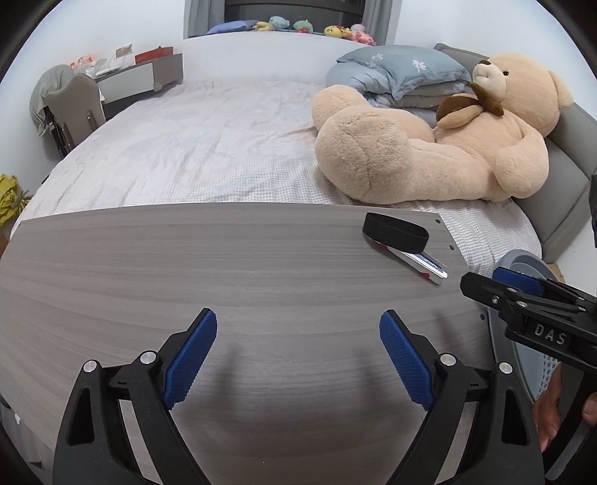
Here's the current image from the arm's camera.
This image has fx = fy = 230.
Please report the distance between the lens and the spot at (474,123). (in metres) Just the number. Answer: 0.492
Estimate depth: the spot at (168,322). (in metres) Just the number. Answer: 0.155
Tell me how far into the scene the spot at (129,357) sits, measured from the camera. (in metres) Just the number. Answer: 0.129
